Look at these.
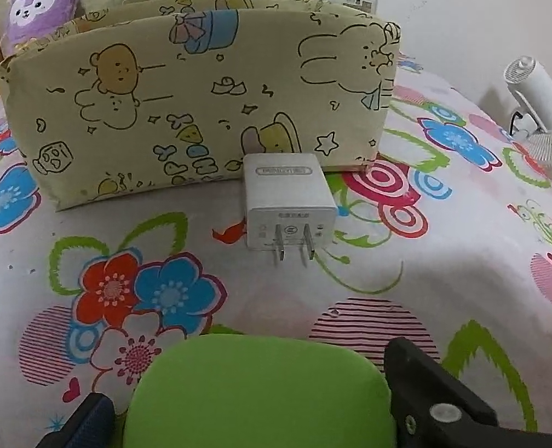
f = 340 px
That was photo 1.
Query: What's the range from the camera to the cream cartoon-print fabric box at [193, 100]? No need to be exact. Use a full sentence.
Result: The z-distance from the camera to the cream cartoon-print fabric box at [193, 100] is 15 centimeters.
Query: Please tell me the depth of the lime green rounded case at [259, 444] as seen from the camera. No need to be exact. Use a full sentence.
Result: From where the picture was taken, the lime green rounded case at [259, 444] is about 8 centimeters away.
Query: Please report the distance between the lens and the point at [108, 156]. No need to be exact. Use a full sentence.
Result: The camera sees the point at [108, 156] at a depth of 15 centimeters.
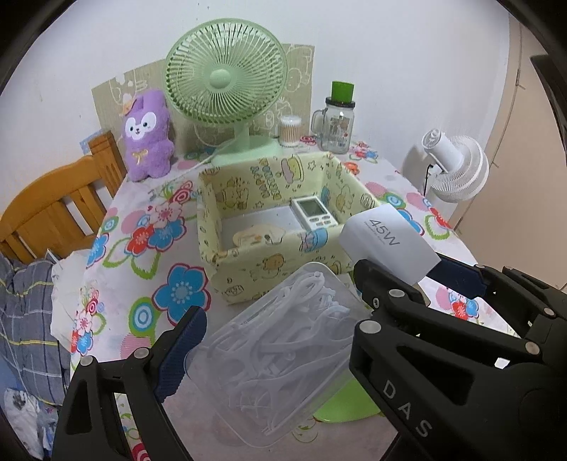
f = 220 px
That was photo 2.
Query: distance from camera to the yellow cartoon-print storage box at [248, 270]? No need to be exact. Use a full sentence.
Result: Seen from the camera, the yellow cartoon-print storage box at [248, 270] lies at a depth of 20 centimeters.
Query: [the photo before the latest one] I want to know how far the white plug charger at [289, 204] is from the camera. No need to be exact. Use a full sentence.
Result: The estimated depth of the white plug charger at [289, 204] from the camera is 14 centimeters.
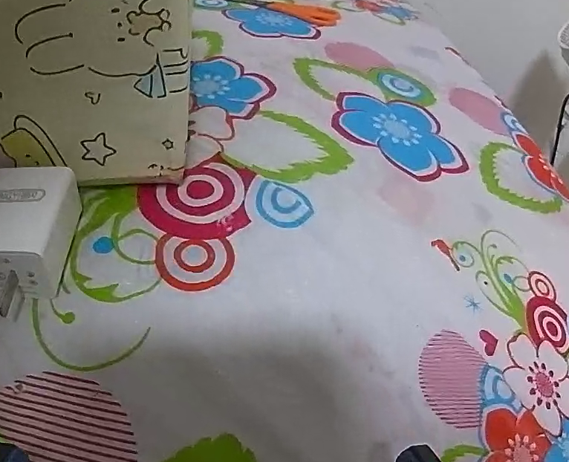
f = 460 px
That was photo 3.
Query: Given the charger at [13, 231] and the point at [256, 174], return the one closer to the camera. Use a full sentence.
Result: Comparing how far the charger at [13, 231] and the point at [256, 174] are from the camera, the nearer is the charger at [13, 231].
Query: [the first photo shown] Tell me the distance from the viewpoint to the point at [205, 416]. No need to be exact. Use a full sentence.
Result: From the lens, the point at [205, 416] is about 9 centimeters away.
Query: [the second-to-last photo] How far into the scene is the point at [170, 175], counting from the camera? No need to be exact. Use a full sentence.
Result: The camera sees the point at [170, 175] at a depth of 45 centimeters.
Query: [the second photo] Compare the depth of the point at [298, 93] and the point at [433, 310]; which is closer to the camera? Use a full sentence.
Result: Of the two, the point at [298, 93] and the point at [433, 310], the one nearest the camera is the point at [433, 310].
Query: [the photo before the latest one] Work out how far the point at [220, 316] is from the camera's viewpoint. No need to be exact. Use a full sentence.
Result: The estimated depth of the point at [220, 316] from the camera is 24 centimeters.
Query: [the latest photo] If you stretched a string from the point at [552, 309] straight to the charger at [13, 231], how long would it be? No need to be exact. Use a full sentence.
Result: Between the point at [552, 309] and the charger at [13, 231], the distance is 22 centimeters.
